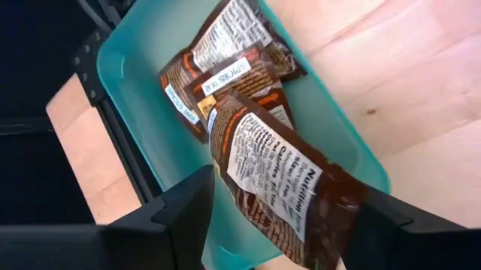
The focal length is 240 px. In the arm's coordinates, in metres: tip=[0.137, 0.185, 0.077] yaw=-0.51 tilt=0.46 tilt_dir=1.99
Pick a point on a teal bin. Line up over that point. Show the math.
Teal bin: at (158, 28)
Where the gripper would land: (264, 179)
Offset right in the picture ≈ -0.094 m
Offset up in the picture ≈ 0.093 m
Picture right, in the arm's axes = (cos(yaw), sin(yaw)) = (cos(-0.51), sin(-0.51)) = (0.873, -0.488)
Picture up, in the arm's axes = (-sin(yaw), cos(yaw)) = (0.488, 0.873)
Move = offset right * picture right + offset up * picture up = -0.094 * (0.873, -0.488) + 0.093 * (0.488, 0.873) = (-0.037, 0.127) m
New position = tip + move = (0.137, 0.185) + (-0.037, 0.127) = (0.100, 0.312) m
Distance to move = sqrt((-0.037)^2 + 0.127^2) = 0.132 m
Already lined up (within 0.02 m)? 0.132 >= 0.02, so no
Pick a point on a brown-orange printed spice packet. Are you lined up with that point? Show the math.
Brown-orange printed spice packet: at (236, 27)
Where the gripper would land: (264, 179)
Offset right in the picture ≈ -0.039 m
Offset up in the picture ≈ 0.092 m
Picture right, in the arm's axes = (cos(yaw), sin(yaw)) = (cos(-0.51), sin(-0.51)) = (0.873, -0.488)
Picture up, in the arm's axes = (-sin(yaw), cos(yaw)) = (0.488, 0.873)
Move = offset right * picture right + offset up * picture up = -0.039 * (0.873, -0.488) + 0.092 * (0.488, 0.873) = (0.011, 0.099) m
New position = tip + move = (0.137, 0.185) + (0.011, 0.099) = (0.148, 0.284) m
Distance to move = sqrt(0.011^2 + 0.099^2) = 0.100 m
Lined up (within 0.02 m)? 0.100 >= 0.02, so no
